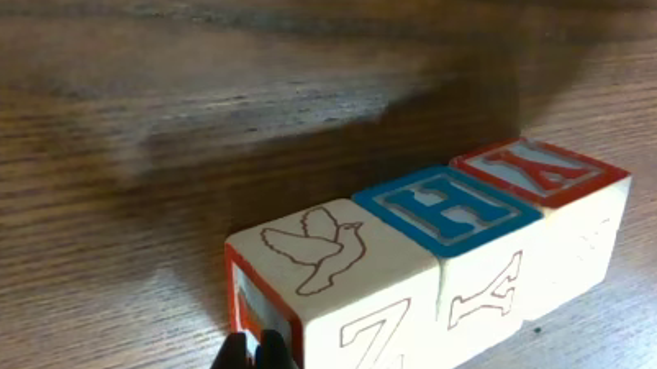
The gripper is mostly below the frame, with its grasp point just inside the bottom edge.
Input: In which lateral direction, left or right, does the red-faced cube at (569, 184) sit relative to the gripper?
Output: The answer is right.
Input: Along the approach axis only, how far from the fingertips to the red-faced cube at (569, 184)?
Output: Around 3.6 cm forward.
